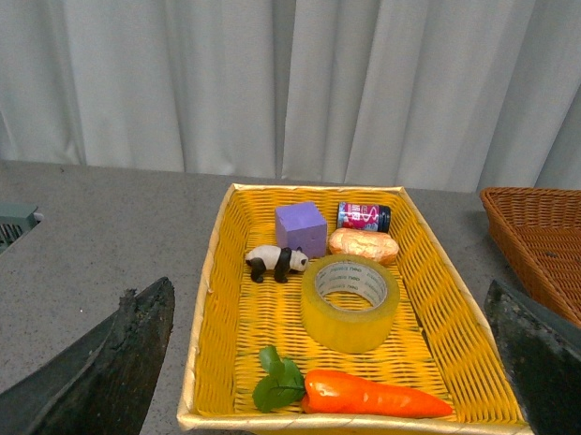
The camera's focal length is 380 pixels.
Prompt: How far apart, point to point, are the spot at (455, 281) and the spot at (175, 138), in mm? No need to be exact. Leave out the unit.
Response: 557

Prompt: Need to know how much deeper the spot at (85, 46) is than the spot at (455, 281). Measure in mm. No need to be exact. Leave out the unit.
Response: 231

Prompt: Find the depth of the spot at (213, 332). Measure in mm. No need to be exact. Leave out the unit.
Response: 356

